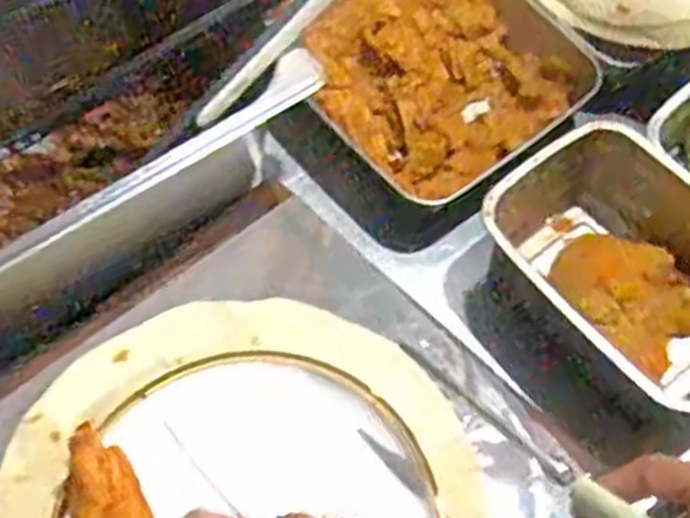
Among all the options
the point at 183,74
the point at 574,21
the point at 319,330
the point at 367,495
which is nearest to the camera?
the point at 367,495

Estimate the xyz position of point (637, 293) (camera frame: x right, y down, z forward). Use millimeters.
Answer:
(189, 23, 580)

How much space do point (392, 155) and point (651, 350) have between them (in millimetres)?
228

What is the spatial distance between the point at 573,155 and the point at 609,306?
0.125m

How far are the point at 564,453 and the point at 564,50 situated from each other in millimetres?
323

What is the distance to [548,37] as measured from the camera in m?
0.701

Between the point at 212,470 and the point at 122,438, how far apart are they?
0.178 feet

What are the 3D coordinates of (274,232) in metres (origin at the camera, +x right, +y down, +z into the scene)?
(-0.046, -0.017, 0.594)

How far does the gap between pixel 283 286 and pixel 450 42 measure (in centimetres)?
25.2

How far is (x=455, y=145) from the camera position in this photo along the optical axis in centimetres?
65.2

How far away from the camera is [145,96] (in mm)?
610

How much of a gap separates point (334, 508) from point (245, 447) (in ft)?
0.203

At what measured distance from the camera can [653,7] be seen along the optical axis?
2.127 feet

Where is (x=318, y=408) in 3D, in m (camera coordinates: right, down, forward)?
(-0.015, 0.086, 0.526)

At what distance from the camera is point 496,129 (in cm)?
67.7

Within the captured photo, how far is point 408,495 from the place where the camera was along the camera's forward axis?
494 mm

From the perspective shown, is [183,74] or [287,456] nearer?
[287,456]

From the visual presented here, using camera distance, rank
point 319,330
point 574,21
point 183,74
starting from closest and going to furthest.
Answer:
point 319,330 → point 183,74 → point 574,21

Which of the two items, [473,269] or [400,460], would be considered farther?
[473,269]

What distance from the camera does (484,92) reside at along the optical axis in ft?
2.294

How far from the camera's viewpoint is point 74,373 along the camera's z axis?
21.16 inches

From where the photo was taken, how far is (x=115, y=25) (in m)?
0.593
